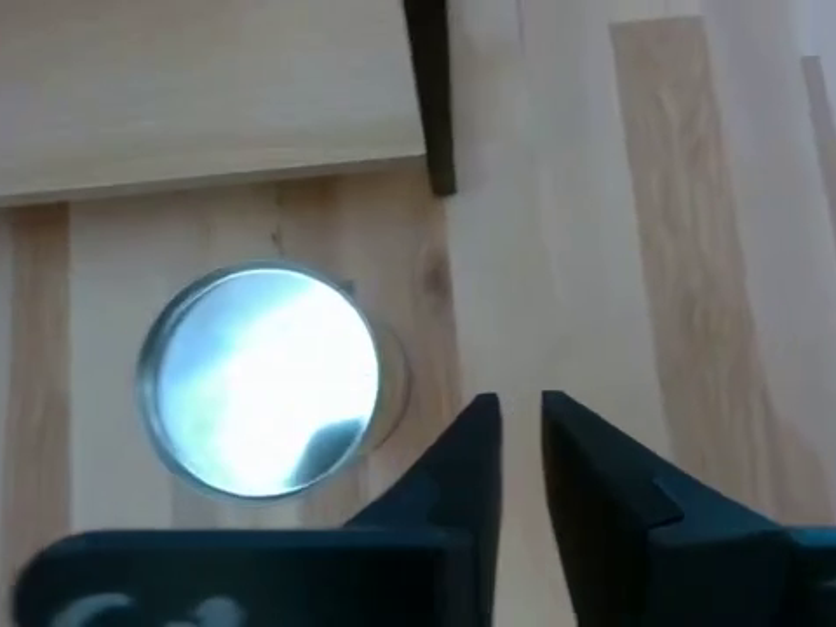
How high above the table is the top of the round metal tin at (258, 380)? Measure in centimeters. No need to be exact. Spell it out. Ten centimetres
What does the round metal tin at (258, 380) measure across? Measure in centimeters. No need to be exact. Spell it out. Seven centimetres
